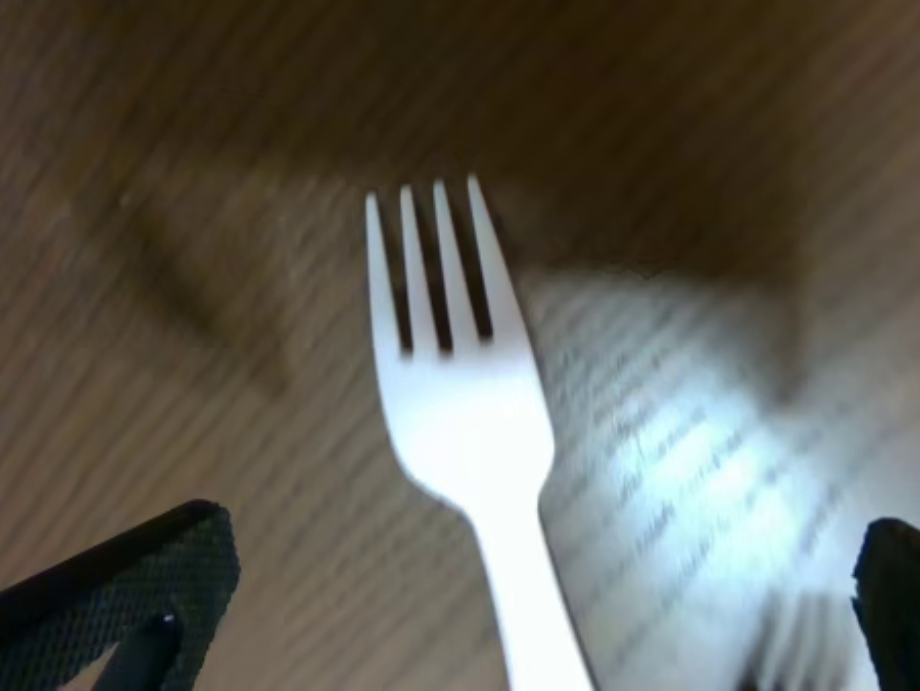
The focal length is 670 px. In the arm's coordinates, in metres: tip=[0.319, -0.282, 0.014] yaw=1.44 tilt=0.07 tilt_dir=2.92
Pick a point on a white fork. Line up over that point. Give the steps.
White fork: at (467, 416)
Going straight down, the gripper lands at: (538, 468)
Gap right in the image: about -0.012 m
Gap up in the image: about 0.010 m
Image right, in the arm's axes = (cos(yaw), sin(yaw)) = (cos(1.44), sin(1.44)) = (0.130, 0.991)
Image up, in the arm's axes = (-sin(yaw), cos(yaw)) = (-0.991, 0.130)
Move = gap right * image right + gap up * image up = -0.012 * (0.130, 0.991) + 0.010 * (-0.991, 0.130) = (-0.011, -0.011) m
Target = tip + move = (0.319, -0.282) + (-0.011, -0.011) = (0.308, -0.293) m
Length of the move = sqrt((-0.011)^2 + (-0.011)^2) = 0.016 m
Already lined up (within 0.02 m)? 0.016 < 0.02, so yes
